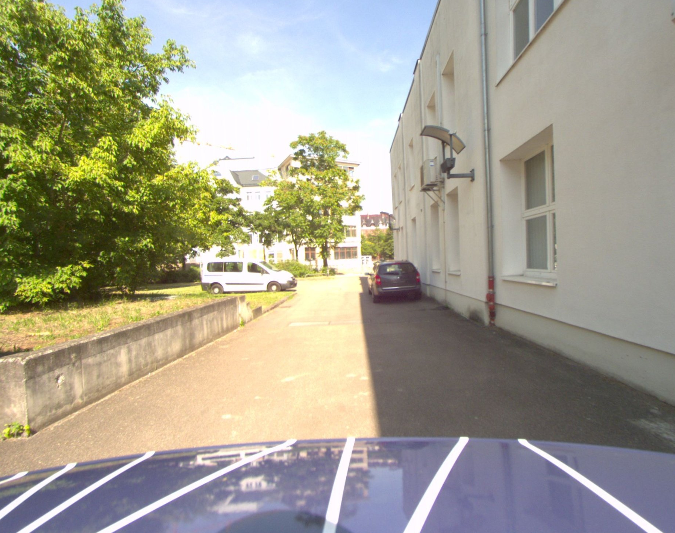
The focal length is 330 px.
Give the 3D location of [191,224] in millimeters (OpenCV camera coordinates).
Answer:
(-4503, -1288, 10655)

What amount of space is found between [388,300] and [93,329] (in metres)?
9.65

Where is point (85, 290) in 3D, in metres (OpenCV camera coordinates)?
(-6.03, 0.58, 8.34)

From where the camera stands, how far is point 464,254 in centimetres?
810

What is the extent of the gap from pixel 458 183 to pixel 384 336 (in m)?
3.72

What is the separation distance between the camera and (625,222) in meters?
3.32

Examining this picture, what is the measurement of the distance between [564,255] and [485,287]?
260cm

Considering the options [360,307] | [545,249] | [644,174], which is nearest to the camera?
[644,174]

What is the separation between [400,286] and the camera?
11.0 metres

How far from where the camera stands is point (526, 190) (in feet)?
19.9

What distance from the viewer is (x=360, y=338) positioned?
718cm

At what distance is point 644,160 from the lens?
308cm

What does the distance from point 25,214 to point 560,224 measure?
8457mm

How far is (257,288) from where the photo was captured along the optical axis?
17.3 metres

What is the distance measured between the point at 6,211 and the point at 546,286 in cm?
870

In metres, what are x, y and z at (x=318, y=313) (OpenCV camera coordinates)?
(-0.57, 1.57, 11.11)

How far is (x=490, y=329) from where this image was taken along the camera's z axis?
22.7ft

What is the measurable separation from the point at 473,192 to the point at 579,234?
3466mm

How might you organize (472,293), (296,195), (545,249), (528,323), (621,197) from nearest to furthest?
(621,197) → (528,323) → (545,249) → (472,293) → (296,195)

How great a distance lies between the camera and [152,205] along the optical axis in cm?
762

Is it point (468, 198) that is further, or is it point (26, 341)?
point (468, 198)

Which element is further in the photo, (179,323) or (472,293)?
(472,293)
